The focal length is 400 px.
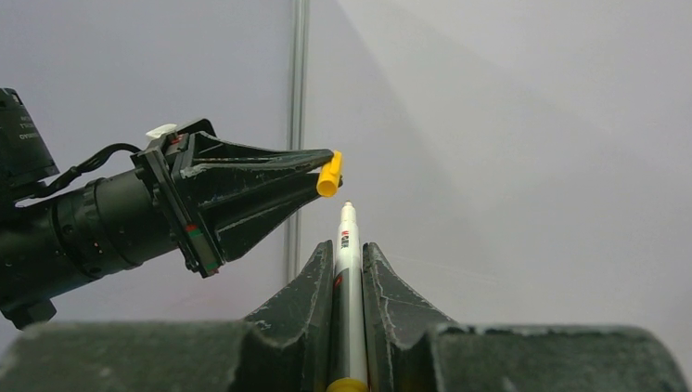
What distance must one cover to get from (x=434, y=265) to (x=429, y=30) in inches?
18.38

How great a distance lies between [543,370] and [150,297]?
2.677ft

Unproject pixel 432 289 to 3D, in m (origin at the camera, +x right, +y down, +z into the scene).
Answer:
(0.181, 0.194, 0.828)

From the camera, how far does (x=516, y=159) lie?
2.339 ft

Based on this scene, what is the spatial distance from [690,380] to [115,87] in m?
1.005

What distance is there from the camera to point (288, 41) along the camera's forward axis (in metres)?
0.950

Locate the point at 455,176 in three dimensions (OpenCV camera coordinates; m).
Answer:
(0.215, -0.039, 0.779)

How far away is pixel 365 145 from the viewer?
2.913 feet

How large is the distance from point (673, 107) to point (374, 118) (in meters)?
0.514

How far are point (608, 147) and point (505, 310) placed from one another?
13.32 inches

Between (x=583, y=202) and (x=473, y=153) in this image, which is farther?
(x=473, y=153)

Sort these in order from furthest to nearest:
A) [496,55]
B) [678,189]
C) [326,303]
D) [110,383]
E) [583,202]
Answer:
[496,55] > [583,202] > [678,189] > [326,303] > [110,383]

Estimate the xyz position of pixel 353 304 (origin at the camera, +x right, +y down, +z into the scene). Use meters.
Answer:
(0.002, 0.024, 0.088)

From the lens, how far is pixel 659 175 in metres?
0.597

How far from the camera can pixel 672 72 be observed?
578mm

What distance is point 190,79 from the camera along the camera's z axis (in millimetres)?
753

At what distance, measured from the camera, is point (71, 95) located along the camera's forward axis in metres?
0.596

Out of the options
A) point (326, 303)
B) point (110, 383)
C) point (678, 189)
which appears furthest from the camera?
point (678, 189)

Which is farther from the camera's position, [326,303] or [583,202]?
[583,202]

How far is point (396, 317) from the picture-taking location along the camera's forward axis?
7.9cm

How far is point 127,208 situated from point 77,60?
496 mm

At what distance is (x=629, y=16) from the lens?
0.600 m

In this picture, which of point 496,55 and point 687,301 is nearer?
point 687,301
